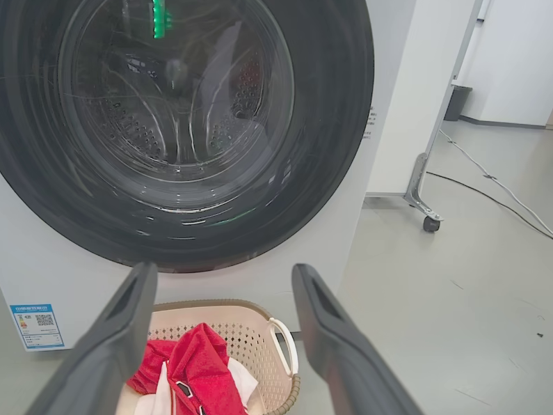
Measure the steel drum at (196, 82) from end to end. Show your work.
True size ≈ 28.3 cm
Opposite edges: (70, 102), (290, 68)
Size in the image = √((290 - 70)² + (102 - 68)²) = 223 px
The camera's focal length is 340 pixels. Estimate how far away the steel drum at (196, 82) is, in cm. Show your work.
Depth = focal length × true size / size in the image = 340 × 28.3 / 223 = 43.1 cm
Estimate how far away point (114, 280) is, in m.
0.540
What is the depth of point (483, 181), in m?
1.645
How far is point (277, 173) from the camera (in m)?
0.469
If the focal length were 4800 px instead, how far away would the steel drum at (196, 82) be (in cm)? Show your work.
Depth = focal length × true size / size in the image = 4800 × 28.3 / 223 = 609.1 cm
